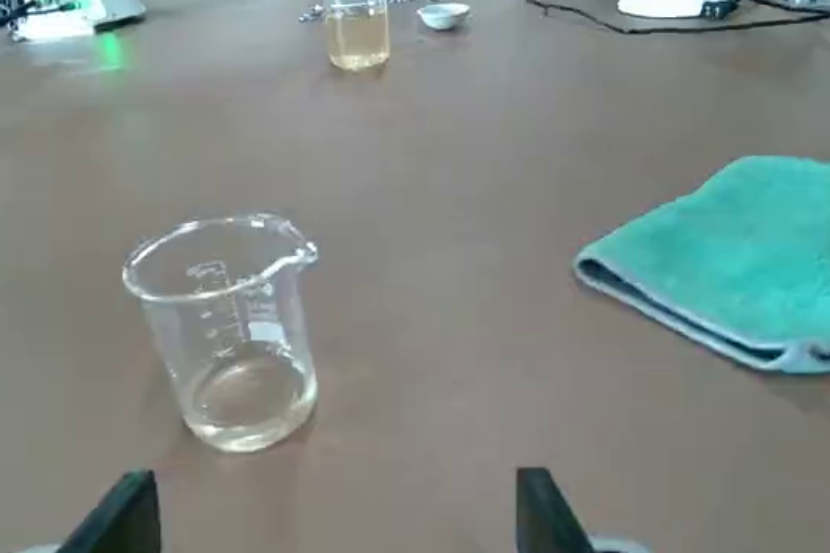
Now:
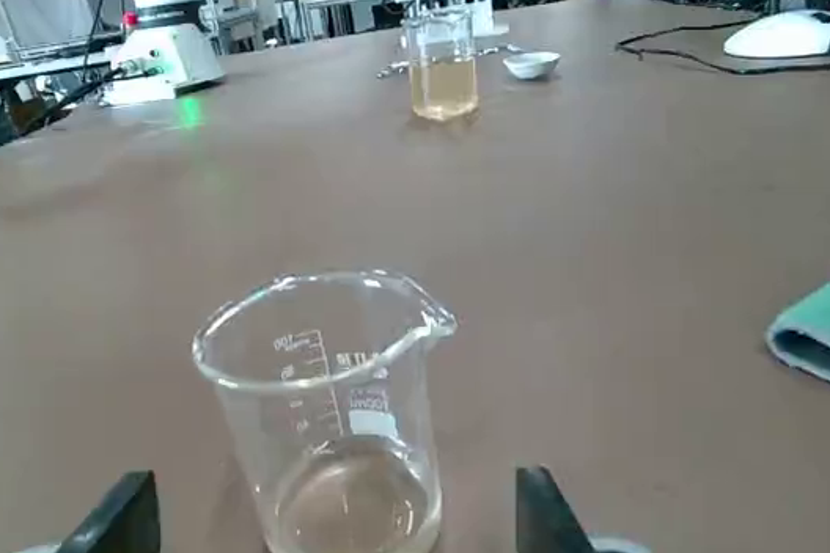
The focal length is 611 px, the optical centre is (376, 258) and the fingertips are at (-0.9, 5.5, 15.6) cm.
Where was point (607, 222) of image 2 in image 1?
[484, 171]
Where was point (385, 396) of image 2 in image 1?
[275, 310]
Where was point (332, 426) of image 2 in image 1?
[235, 334]
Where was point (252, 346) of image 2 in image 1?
[169, 273]
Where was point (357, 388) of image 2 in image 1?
[252, 302]
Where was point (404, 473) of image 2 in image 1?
[291, 368]
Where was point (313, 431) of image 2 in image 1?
[221, 337]
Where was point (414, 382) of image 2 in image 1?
[292, 298]
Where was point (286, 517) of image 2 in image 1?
[199, 398]
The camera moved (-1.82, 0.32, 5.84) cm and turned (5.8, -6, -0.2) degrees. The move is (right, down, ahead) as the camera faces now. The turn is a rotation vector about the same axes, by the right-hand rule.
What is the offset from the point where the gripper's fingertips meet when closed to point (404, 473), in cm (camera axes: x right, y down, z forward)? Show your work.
Same point in image 1: (291, 368)
Lens distortion: small
Corrected for the turn = (291, 368) rotated by (-5.8, 6, 0.2) degrees = (354, 432)
Shift in x = 354 - 404 = -50 px
Pixels from centre = 354 - 376 = -22 px
Depth = (focal length × move right - pixels from centre × move ahead) / shift = (611 × (-1.82) - (-22) × 5.84) / (-50) = (-1112.02 - (-128.48)) / (-50) = -983.54 / (-50) = 19.7 cm
Right of the camera = (x - centre x) × depth / focal length = (404 - 376) × 19.7 / 611 = 0.9 cm
Down from the camera = (y - centre y) × depth / focal length = (473 - 258) × 19.7 / 611 = 6.9 cm
Offset = (right, down, depth) - fingertips = (0.9, 6.9, 19.7) - (-0.9, 5.5, 15.6) = (1.8, 1.4, 4.1) cm
If I closed now, would that point be between the fingertips? no
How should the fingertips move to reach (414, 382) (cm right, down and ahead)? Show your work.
Same point in image 1: (292, 298)
Lens distortion: small
Corrected for the turn = (292, 298) rotated by (-5.8, 6, 0.2) degrees = (356, 360)
Shift in x = 356 - 414 = -58 px
Pixels from centre = 356 - 376 = -20 px
Depth = (focal length × move right - pixels from centre × move ahead) / shift = (611 × (-1.82) - (-20) × 5.84) / (-58) = (-1112.02 - (-116.8)) / (-58) = -995.22 / (-58) = 17.2 cm
Right of the camera = (x - centre x) × depth / focal length = (414 - 376) × 17.2 / 611 = 1.1 cm
Down from the camera = (y - centre y) × depth / focal length = (382 - 258) × 17.2 / 611 = 3.5 cm
Offset = (right, down, depth) - fingertips = (1.1, 3.5, 17.2) - (-0.9, 5.5, 15.6) = (2.0, -2.0, 1.6) cm
If I closed now, would that point be between the fingertips? no
